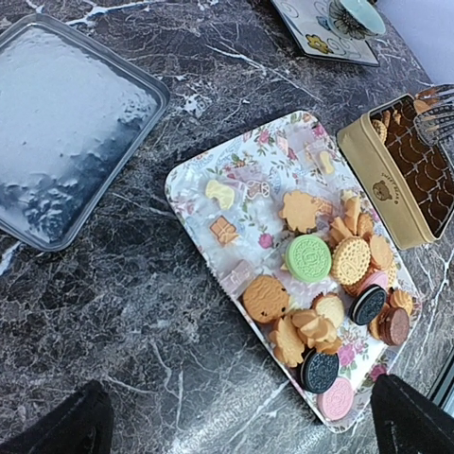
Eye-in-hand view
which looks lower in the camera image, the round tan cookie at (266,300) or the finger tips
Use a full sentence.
The finger tips are lower in the camera image.
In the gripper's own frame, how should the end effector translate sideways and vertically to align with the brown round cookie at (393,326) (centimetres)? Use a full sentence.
In the gripper's own frame, pointing the fingers straight at the brown round cookie at (393,326) calls for a shift of 16.7 centimetres right and 13.6 centimetres down.
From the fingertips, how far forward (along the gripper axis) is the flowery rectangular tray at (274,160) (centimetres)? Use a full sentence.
In the gripper's forward direction, the gap from the tips to the flowery rectangular tray at (274,160) measures 26.3 centimetres.
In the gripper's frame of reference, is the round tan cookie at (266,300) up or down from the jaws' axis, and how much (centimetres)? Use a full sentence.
The up/down move of the end effector in its own frame that lines it up with the round tan cookie at (266,300) is 7.5 centimetres down.
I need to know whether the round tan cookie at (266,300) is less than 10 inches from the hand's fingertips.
Yes
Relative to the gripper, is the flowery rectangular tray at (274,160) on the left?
No
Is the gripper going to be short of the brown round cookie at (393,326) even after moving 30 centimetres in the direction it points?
No
